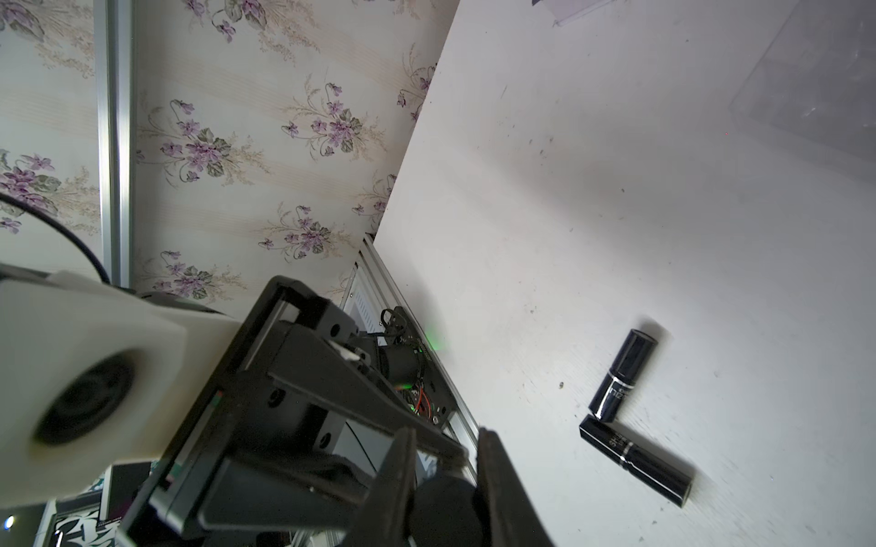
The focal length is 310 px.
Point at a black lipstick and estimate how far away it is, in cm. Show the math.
Pixel: (618, 382)
Opposite edges: (598, 419), (645, 334)
Size in the image = sqrt((645 - 598)^2 + (419 - 334)^2) = 97 px
Physical size ≈ 7.6 cm
Depth = focal length * physical size / size in the image = 310 * 7.6 / 97 = 24.3 cm
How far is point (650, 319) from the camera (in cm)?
24.6
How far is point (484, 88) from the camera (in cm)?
42.0
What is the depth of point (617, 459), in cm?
23.9
